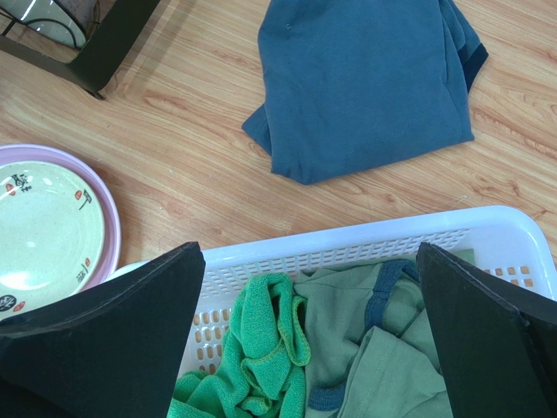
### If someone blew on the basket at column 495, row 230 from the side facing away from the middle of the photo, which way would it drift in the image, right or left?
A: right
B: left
B

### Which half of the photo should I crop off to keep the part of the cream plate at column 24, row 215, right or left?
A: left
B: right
B

